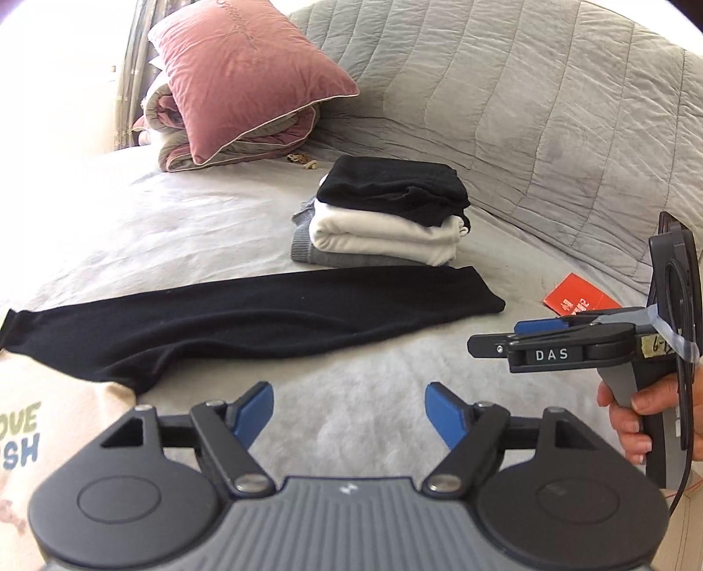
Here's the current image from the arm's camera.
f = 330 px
Measured from the camera, point 205,116 sits behind point 370,329 by 28.1 centimeters.
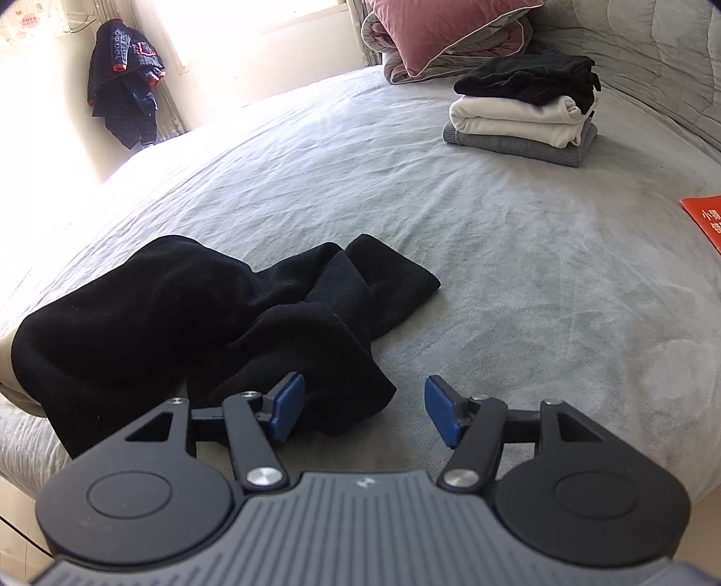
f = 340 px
Measured from the camera, point 165,59 sits behind point 468,292 by 161.8 centimeters.
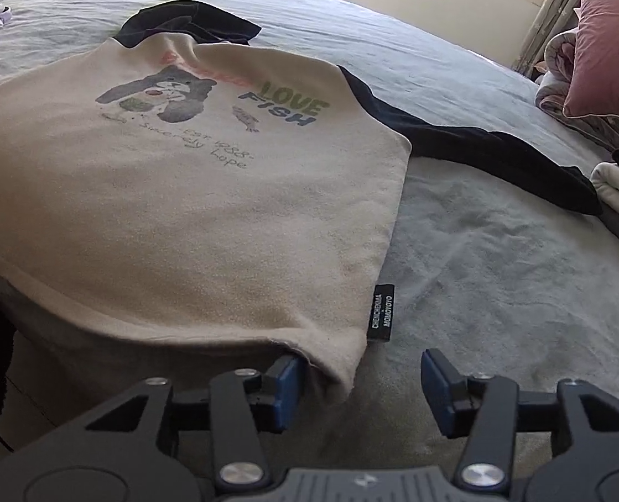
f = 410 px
Measured from the camera, point 316,164 sits behind point 274,301 by 11.9 centimeters.
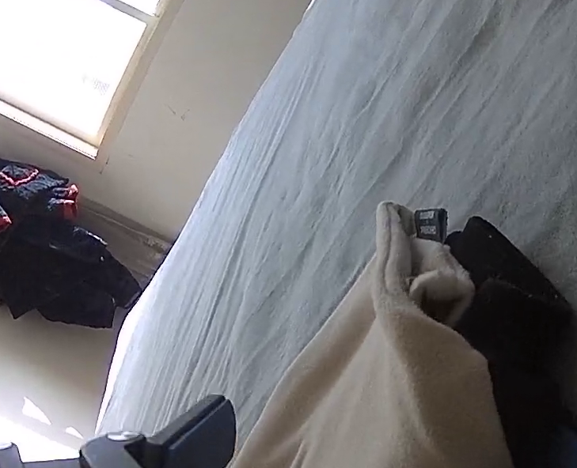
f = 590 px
Measured from the camera, point 324,207 sits behind point 556,358 by 32.2 centimeters.
